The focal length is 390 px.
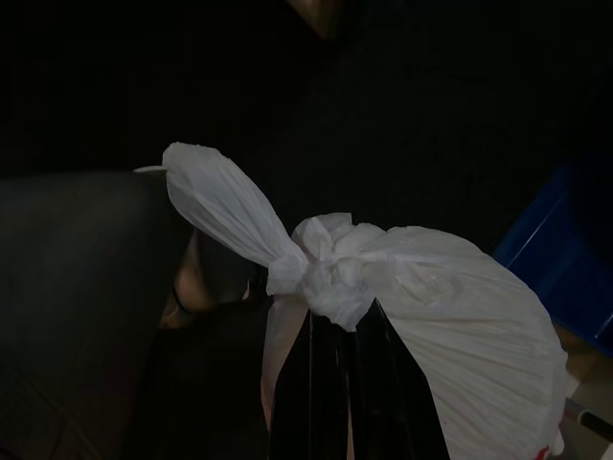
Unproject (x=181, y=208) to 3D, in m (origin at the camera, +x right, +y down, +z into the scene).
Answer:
(-0.034, -0.005, 0.107)

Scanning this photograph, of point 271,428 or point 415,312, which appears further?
point 415,312

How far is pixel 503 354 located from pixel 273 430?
9.0cm

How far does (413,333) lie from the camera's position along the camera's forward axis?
11.8cm

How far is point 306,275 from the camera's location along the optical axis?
0.097 meters

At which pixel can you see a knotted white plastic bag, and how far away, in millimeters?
[421, 298], 124 millimeters

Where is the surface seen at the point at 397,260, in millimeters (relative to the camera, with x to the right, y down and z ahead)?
(30, 12, 127)

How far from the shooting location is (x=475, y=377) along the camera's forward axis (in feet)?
0.392

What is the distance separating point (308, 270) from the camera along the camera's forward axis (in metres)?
0.099

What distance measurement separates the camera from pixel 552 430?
121 millimetres

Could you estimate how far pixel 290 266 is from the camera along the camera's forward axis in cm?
9.9

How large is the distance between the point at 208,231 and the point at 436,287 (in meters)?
0.076

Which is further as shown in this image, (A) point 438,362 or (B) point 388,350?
(A) point 438,362

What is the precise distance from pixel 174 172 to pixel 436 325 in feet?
0.298

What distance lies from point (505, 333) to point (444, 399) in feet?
0.100

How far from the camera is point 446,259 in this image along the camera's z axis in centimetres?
13.8

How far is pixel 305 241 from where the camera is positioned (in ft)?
0.358

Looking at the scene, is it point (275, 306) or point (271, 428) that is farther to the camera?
point (275, 306)
